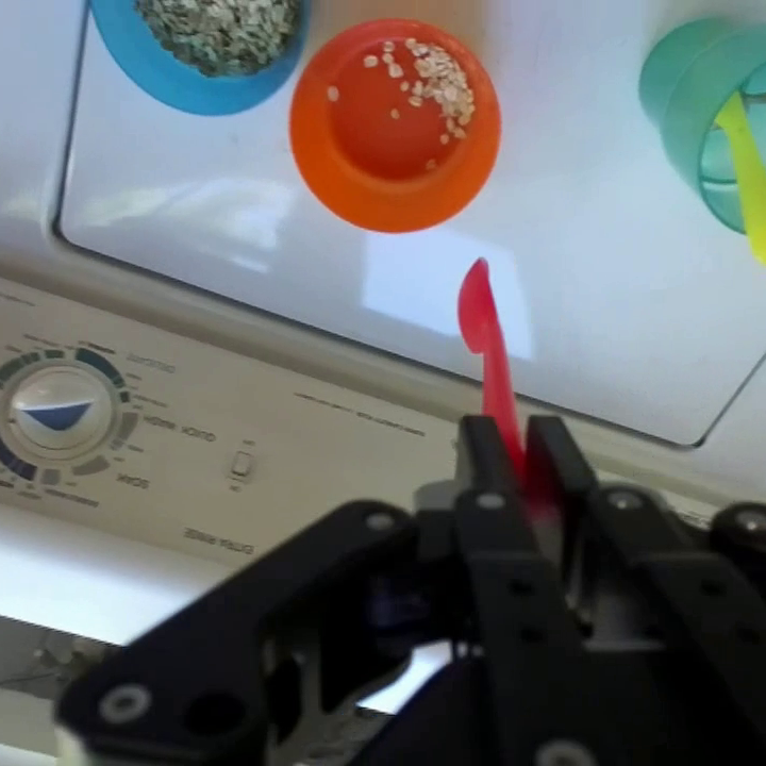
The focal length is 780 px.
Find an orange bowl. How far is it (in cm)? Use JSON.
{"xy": [394, 213], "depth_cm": 48.1}
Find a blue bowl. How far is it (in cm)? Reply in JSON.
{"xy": [200, 96], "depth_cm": 45.4}
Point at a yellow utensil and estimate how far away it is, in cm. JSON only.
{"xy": [764, 219], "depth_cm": 35.7}
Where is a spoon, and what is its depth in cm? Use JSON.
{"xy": [498, 368], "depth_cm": 18.6}
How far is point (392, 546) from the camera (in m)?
0.12
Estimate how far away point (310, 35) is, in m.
0.46
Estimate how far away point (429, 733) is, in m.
0.08
